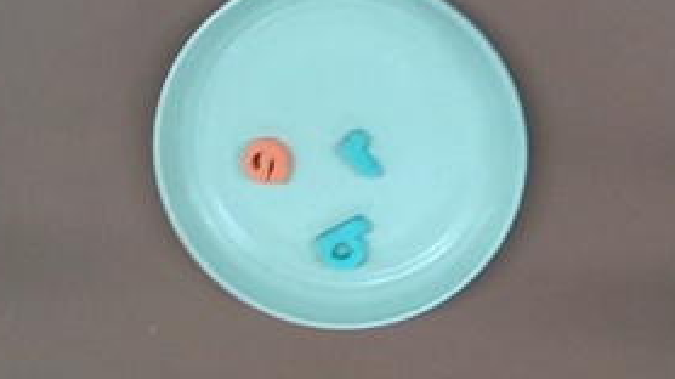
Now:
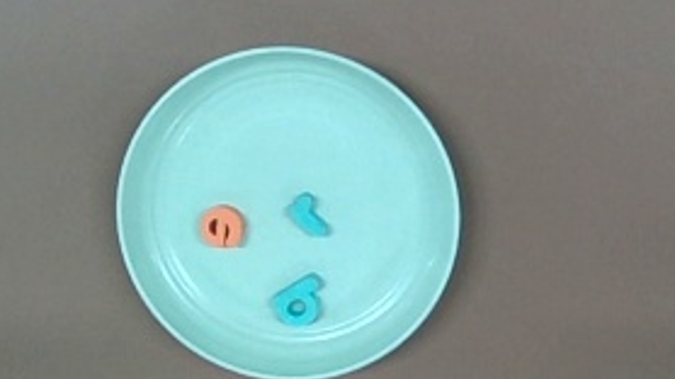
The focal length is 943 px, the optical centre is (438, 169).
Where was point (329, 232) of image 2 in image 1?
[380, 172]
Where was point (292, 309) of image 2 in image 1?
[336, 252]
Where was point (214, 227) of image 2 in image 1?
[258, 161]
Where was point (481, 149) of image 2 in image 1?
[552, 92]
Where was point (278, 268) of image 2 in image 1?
[323, 208]
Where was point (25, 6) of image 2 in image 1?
out of view
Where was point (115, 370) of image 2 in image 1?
[142, 305]
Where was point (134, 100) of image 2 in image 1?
[175, 18]
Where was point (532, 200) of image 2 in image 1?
[602, 150]
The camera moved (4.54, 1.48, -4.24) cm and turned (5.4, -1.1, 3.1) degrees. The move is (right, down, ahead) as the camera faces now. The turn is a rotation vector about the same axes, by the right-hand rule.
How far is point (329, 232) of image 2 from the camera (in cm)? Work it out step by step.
Same point in image 1: (380, 172)
Lens distortion: small
With the camera's turn undone = (380, 172) rotated by (-5.4, 1.1, -3.1) degrees = (401, 264)
Parallax in x = 401 - 329 = 72 px
Pixels from centre = 401 - 438 = -37 px
Depth = (focal length · move right - pixels from centre · move ahead) / parallax = (943 · 4.54 - (-37) · (-4.24)) / 72 = (4281.22 - 156.88) / 72 = 4124.34 / 72 = 57.3 cm
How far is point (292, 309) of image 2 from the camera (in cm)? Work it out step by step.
Same point in image 1: (336, 252)
Lens distortion: small
With the camera's turn undone = (336, 252) rotated by (-5.4, 1.1, -3.1) degrees = (360, 347)
Parallax in x = 360 - 292 = 68 px
Pixels from centre = 360 - 438 = -78 px
Depth = (focal length · move right - pixels from centre · move ahead) / parallax = (943 · 4.54 - (-78) · (-4.24)) / 68 = (4281.22 - 330.72) / 68 = 3950.5 / 68 = 58.1 cm
